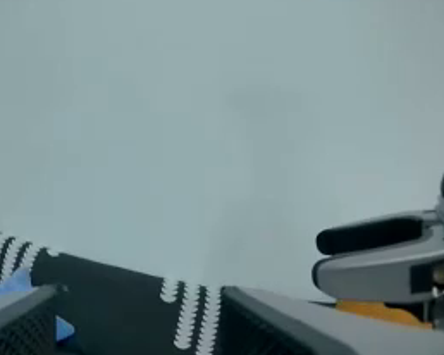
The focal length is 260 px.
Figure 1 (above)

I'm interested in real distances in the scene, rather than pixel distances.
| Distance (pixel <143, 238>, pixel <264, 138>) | 47.9 cm |
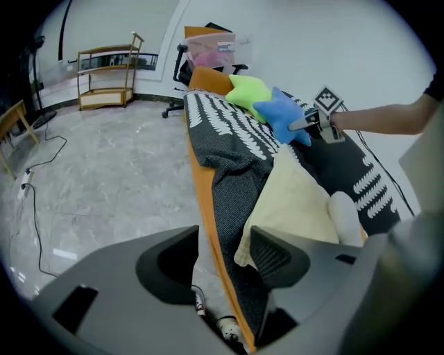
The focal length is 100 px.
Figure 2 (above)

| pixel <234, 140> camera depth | 24.8 cm |
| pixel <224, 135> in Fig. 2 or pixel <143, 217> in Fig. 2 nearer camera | pixel <224, 135> in Fig. 2 |
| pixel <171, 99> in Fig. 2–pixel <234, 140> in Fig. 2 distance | 146.5 cm |
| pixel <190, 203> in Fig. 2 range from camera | 49.6 cm |
